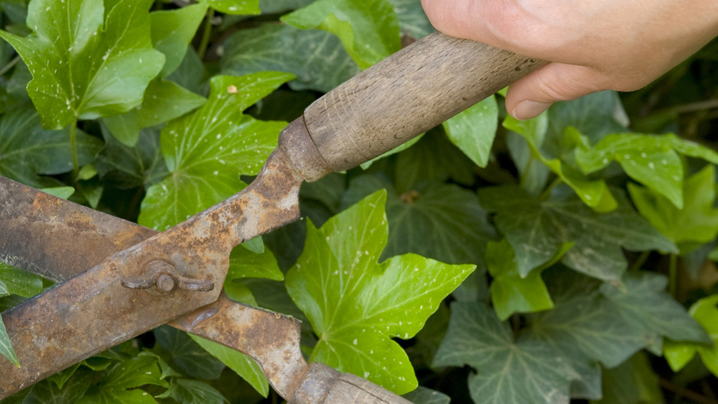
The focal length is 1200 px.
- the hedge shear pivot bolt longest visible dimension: 1.6 in
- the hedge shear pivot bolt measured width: 0.6 in
